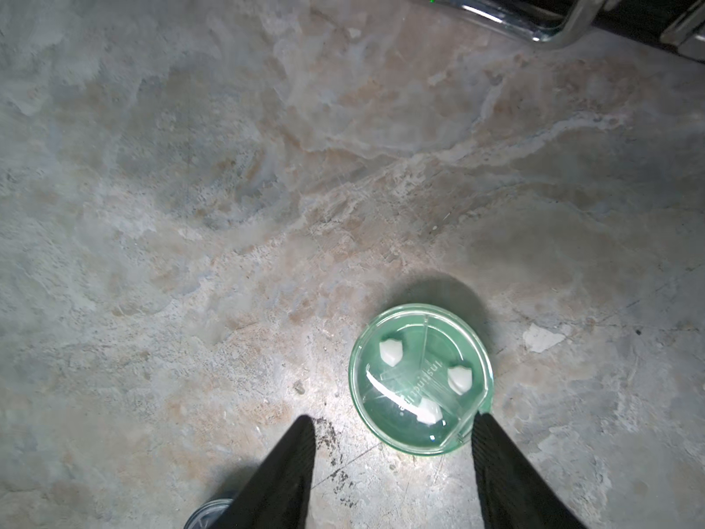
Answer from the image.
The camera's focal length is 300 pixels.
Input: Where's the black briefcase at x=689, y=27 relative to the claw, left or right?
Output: right
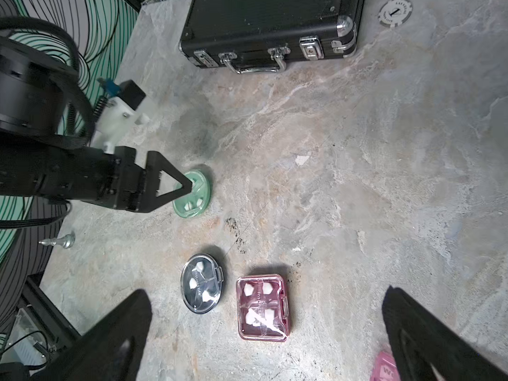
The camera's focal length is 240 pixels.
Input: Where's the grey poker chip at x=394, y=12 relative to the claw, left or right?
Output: right
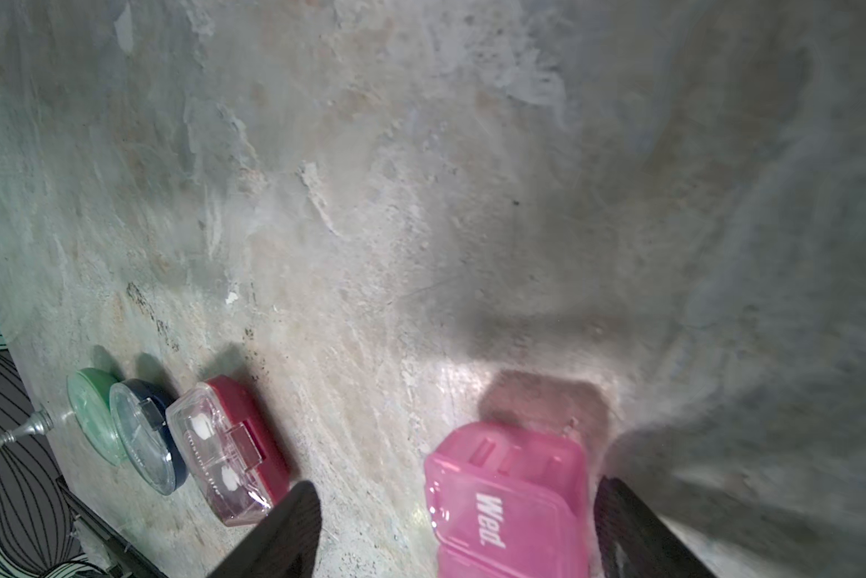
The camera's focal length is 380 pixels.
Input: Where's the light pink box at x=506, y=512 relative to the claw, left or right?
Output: right
